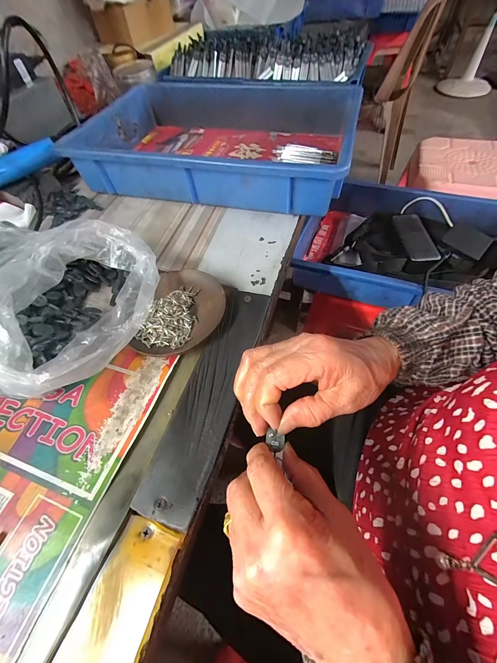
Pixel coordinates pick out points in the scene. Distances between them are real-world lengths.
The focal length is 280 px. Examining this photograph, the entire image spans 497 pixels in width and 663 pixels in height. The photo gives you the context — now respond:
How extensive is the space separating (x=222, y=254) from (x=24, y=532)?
333mm

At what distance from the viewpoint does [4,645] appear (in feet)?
0.58

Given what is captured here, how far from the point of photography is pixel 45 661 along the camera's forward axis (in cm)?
16.9

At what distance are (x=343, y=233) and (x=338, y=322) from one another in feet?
0.70

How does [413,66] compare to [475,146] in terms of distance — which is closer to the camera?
[475,146]

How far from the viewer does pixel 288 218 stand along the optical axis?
0.41 metres

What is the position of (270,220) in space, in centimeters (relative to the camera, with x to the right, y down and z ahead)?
(3.3, -16.6, 41.6)

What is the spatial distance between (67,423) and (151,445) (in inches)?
3.37

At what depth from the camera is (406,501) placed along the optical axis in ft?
0.78

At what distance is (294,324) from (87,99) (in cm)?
84.3

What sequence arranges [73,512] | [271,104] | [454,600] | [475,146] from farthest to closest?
[475,146] → [271,104] → [73,512] → [454,600]

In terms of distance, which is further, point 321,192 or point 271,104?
point 271,104

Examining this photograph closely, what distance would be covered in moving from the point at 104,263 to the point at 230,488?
299mm

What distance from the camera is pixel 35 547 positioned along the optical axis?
20.5cm

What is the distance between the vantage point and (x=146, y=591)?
19.0 cm

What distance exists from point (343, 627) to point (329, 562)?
0.03 metres

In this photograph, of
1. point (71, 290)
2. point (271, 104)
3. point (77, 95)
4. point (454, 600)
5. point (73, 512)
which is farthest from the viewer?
point (77, 95)

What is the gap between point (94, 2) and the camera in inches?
24.31

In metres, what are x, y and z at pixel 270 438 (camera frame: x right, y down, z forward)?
(0.017, 0.081, 0.209)

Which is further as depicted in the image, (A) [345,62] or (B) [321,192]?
(A) [345,62]

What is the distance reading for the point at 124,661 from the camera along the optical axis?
0.562ft

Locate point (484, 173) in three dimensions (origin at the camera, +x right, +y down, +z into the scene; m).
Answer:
(0.639, -0.428, 0.752)

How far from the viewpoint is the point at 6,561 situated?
202mm
